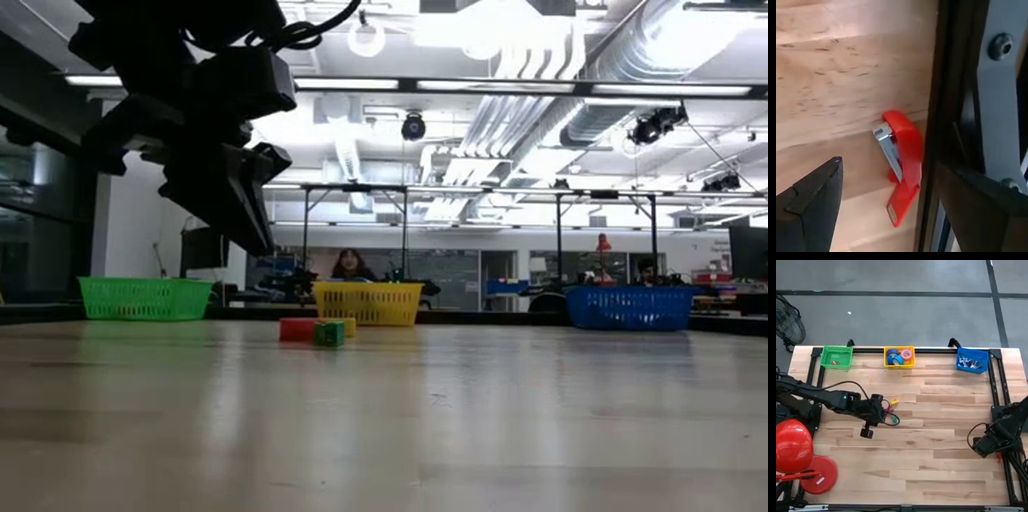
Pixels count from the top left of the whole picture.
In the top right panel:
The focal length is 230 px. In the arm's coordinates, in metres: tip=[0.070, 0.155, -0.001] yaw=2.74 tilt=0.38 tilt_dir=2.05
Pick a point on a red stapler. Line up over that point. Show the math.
Red stapler: pixel (898, 164)
Where the gripper would land: (887, 154)
Error right in the image: about 0.005 m
Error up in the image: about -0.008 m
Image right, in the arm's axes = (cos(yaw), sin(yaw)) = (cos(2.74), sin(2.74)) = (-0.920, 0.391)
Image up, in the arm's axes = (-sin(yaw), cos(yaw)) = (-0.391, -0.920)
Move = error right * image right + error up * image up = 0.005 * (-0.920, 0.391) + (-0.008) * (-0.391, -0.920) = (-0.001, 0.009) m
New position = tip + move = (0.070, 0.155) + (-0.001, 0.009) = (0.069, 0.164) m
Distance to move = sqrt((-0.001)^2 + 0.009^2) = 0.009 m
Already lined up (within 0.02 m)? 0.009 < 0.02, so yes
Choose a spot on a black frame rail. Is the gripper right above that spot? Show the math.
Black frame rail: pixel (951, 105)
Where the gripper would land: (887, 154)
Error right in the image: about 0.025 m
Error up in the image: about 0.029 m
Image right, in the arm's axes = (cos(yaw), sin(yaw)) = (cos(2.74), sin(2.74)) = (-0.920, 0.391)
Image up, in the arm's axes = (-sin(yaw), cos(yaw)) = (-0.391, -0.920)
Move = error right * image right + error up * image up = 0.025 * (-0.920, 0.391) + 0.029 * (-0.391, -0.920) = (-0.034, -0.017) m
New position = tip + move = (0.070, 0.155) + (-0.034, -0.017) = (0.036, 0.138) m
Distance to move = sqrt((-0.034)^2 + (-0.017)^2) = 0.038 m
Lined up (within 0.02 m)? 0.038 >= 0.02, so no
